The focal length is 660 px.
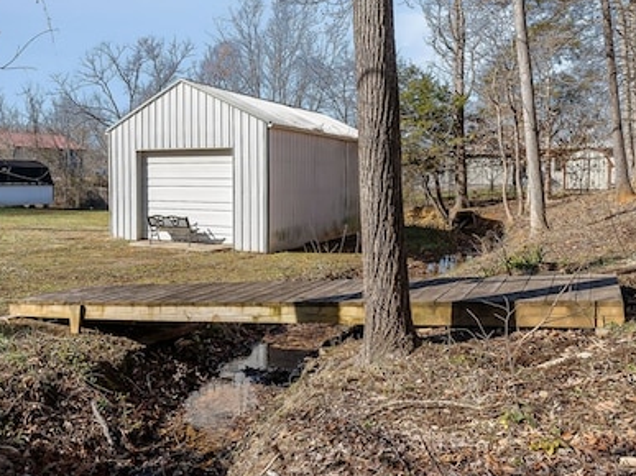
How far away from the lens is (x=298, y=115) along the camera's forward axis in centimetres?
1681

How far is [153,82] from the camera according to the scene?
32.5 metres

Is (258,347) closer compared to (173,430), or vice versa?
(173,430)

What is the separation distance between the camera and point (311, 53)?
31.1 metres

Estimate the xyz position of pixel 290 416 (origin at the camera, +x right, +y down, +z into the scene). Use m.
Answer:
(-0.16, 0.99, 3.75)

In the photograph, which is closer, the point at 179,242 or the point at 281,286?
the point at 281,286

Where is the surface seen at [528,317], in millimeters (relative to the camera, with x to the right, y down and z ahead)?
(1376, 518, 4515)

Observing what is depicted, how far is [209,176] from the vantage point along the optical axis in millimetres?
13263

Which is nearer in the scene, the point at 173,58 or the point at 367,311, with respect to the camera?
the point at 367,311

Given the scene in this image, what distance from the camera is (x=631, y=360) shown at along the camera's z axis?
3.64 meters

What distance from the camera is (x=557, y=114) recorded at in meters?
21.4

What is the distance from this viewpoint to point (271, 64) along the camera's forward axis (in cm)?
3172

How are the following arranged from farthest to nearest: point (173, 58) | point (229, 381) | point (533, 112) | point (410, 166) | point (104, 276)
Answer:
point (173, 58)
point (410, 166)
point (533, 112)
point (104, 276)
point (229, 381)

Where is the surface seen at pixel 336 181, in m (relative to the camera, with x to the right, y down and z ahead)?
(0.41, -1.35, 15.63)

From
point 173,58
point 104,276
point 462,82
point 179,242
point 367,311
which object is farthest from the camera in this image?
point 173,58

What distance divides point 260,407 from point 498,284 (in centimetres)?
213

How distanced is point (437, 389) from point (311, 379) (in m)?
1.21

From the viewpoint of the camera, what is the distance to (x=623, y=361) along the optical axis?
363 cm

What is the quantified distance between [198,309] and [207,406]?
2.56ft

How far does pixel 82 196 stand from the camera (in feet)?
93.3

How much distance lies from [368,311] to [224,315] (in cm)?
164

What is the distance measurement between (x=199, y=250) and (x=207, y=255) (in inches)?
21.9

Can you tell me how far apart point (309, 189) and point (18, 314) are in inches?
346
